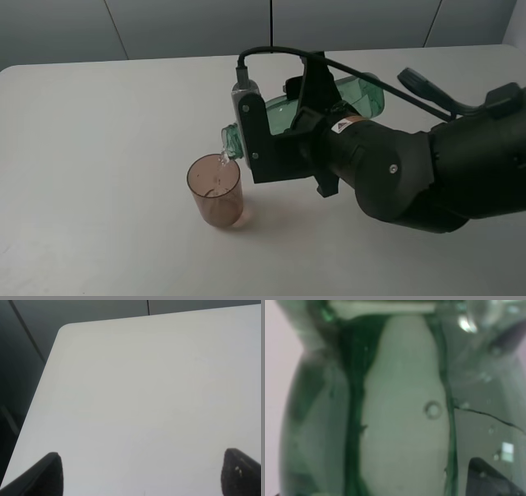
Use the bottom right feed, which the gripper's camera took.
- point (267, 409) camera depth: 15.6 cm
